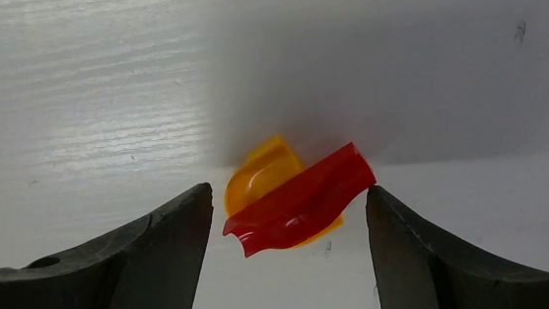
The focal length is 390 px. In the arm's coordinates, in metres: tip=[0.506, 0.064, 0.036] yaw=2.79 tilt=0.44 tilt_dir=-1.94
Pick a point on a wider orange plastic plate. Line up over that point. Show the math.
Wider orange plastic plate: at (272, 163)
Where the gripper would land: (287, 194)
Error right in the picture ≈ -0.007 m
Error up in the picture ≈ 0.007 m
Picture right, in the arm's axes = (cos(yaw), sin(yaw)) = (cos(2.79), sin(2.79)) = (-0.939, 0.344)
Picture up, in the arm's axes = (-sin(yaw), cos(yaw)) = (-0.344, -0.939)
Move = error right × picture right + error up × picture up = -0.007 × (-0.939, 0.344) + 0.007 × (-0.344, -0.939) = (0.004, -0.009) m
Target = tip + move = (0.506, 0.064) + (0.004, -0.009) = (0.510, 0.055) m
Distance to move = √(0.004² + (-0.009)²) = 0.010 m
Lined up to begin with (within 0.02 m)? 0.010 < 0.02, so yes
